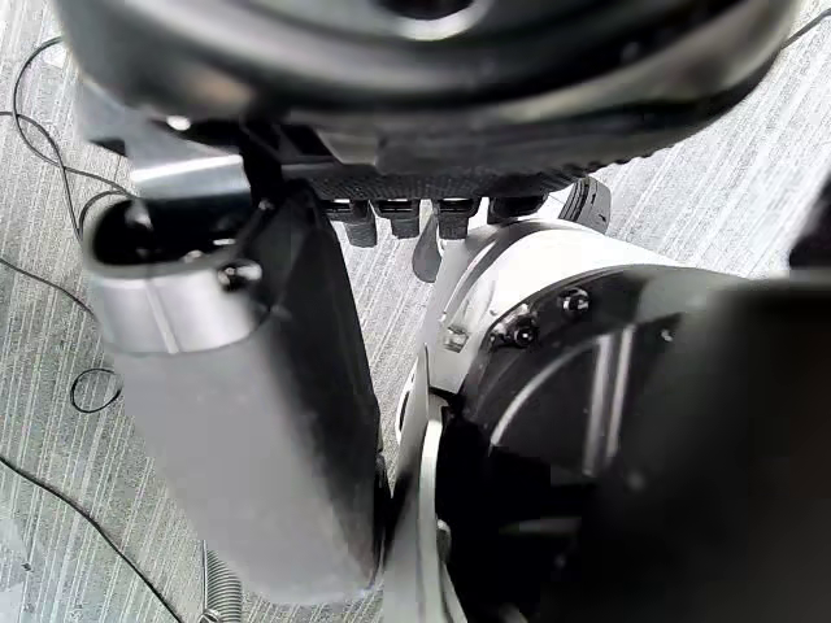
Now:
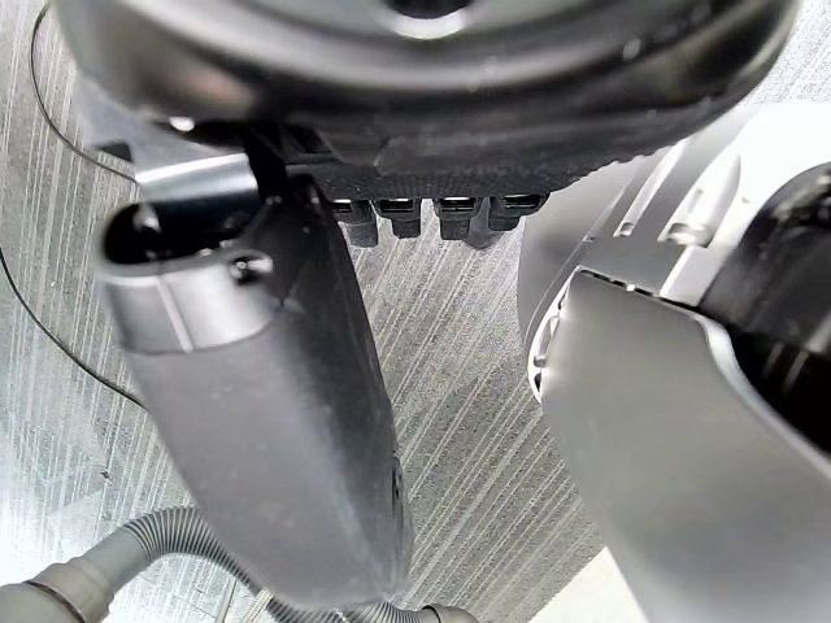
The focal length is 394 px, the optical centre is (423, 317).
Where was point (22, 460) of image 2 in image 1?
out of view
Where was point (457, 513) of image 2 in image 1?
hidden
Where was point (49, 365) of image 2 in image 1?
out of view
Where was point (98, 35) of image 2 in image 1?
on the gripper
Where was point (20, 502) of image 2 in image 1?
out of view
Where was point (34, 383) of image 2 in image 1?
out of view
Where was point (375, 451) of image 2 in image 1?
on the gripper
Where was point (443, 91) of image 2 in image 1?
on the gripper
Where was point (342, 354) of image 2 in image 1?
on the gripper
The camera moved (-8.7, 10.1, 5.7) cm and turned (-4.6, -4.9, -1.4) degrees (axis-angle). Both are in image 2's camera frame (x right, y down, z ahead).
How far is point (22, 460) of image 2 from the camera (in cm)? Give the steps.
Match in image 1: out of view, so can't triangulate
Depth ≈ 97.4 cm
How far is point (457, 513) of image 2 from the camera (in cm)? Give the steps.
Match in image 1: hidden, so can't triangulate
Depth ≈ 81.8 cm
